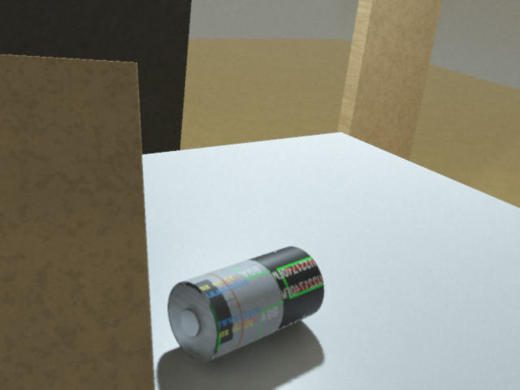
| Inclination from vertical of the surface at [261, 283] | 56° |
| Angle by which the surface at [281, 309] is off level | 81° |
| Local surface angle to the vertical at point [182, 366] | 90° |
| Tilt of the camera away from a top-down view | 69° |
